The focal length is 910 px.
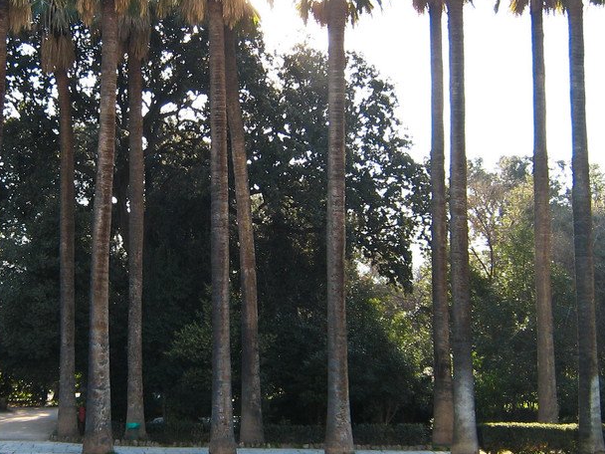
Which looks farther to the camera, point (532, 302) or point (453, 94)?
point (532, 302)

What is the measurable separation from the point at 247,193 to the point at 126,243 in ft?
21.8

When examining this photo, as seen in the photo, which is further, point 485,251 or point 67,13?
point 485,251

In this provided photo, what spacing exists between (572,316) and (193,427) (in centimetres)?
1736

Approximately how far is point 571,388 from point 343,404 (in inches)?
690

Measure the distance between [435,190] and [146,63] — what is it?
12122mm

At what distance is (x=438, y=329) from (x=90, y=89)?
51.7 feet

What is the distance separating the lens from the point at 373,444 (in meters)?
30.9

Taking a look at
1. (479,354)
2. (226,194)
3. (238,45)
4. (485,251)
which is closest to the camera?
(226,194)

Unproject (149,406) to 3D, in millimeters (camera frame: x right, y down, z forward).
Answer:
(-6171, 7277, 36107)

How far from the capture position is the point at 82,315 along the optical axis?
32.6 m

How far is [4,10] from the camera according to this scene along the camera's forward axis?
25428 mm

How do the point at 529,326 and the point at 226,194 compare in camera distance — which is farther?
the point at 529,326

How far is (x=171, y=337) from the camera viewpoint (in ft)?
107

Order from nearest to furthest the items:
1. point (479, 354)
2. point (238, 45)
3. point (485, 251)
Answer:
point (238, 45) < point (479, 354) < point (485, 251)

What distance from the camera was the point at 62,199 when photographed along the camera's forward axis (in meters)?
28.2

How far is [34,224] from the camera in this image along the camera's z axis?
32220mm

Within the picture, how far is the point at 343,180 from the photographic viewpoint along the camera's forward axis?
26.4 meters

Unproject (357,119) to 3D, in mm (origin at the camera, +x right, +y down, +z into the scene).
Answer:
(1990, -4028, 35122)

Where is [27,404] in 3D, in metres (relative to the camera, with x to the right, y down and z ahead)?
(-16.77, 10.88, 53.50)

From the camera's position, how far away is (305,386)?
107 feet

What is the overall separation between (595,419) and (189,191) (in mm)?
15371

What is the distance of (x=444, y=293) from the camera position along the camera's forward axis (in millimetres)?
29877
